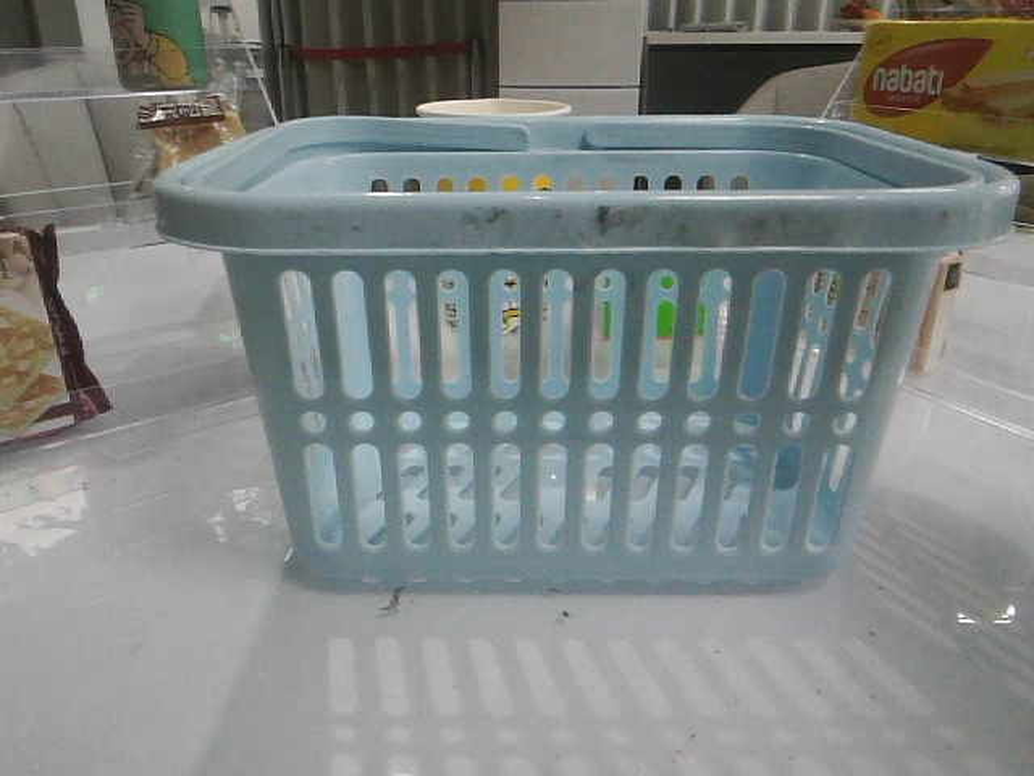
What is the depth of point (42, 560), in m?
0.381
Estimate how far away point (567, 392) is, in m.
0.308
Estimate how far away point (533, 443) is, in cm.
31.9
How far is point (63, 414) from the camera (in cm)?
48.4
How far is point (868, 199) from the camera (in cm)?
25.6
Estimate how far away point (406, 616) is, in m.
0.346
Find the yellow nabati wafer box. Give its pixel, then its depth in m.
(966, 84), 0.581 m
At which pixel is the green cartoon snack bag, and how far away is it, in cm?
(157, 44), 58.9 cm
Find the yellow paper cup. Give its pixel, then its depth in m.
(445, 109), 0.665 m
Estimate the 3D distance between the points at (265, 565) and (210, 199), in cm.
18.9
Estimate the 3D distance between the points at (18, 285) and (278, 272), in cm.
27.8
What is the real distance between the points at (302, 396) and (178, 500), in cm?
16.6
